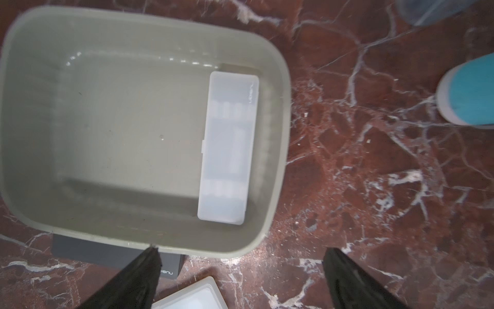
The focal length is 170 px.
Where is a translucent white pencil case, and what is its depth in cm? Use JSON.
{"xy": [228, 150], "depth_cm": 24.5}
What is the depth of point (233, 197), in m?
0.248
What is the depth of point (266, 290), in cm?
28.4
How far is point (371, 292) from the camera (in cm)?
6.3
